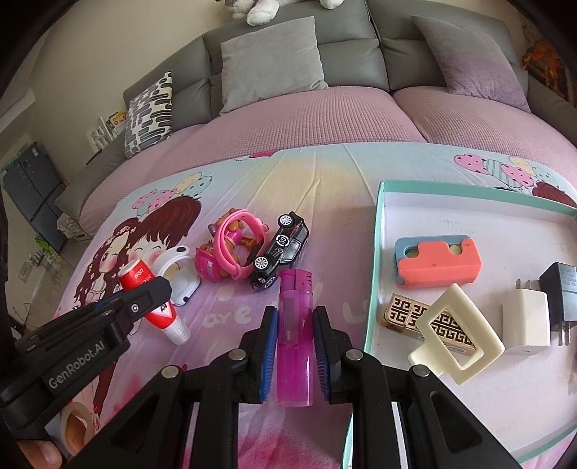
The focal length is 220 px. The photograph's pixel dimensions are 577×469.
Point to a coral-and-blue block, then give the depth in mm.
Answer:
(438, 265), 131 mm

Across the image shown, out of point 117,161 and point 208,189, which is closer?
point 208,189

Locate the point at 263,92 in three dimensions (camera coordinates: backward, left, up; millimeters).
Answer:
(-609, 101, 560)

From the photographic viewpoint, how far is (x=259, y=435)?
11.6cm

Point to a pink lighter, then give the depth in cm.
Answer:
(294, 325), 11.7 cm

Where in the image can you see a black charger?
(561, 292)

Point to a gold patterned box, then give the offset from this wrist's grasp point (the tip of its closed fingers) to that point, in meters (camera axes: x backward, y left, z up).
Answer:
(408, 314), offset (0.005, -0.073, -0.001)

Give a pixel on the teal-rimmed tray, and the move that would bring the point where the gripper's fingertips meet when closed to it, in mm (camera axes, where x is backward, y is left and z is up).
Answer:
(375, 253), offset (-18, -57, 38)

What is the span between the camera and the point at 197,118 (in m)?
0.858

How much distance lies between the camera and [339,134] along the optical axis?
35.6cm

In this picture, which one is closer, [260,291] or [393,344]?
[393,344]

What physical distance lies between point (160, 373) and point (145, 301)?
0.068 meters

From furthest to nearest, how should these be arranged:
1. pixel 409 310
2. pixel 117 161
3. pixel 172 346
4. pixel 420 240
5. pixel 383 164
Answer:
pixel 117 161 > pixel 383 164 > pixel 172 346 > pixel 420 240 > pixel 409 310

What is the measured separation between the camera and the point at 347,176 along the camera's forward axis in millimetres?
247

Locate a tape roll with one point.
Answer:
(76, 422)

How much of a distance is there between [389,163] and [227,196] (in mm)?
219

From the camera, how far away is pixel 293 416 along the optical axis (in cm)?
12.1

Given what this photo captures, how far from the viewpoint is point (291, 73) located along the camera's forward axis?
560 millimetres

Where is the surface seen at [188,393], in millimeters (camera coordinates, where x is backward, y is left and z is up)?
(-63, 38, -51)

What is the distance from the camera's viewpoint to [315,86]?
0.580 meters

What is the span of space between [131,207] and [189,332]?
1.255ft

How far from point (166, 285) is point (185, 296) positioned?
74 mm

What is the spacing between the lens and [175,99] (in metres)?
0.800
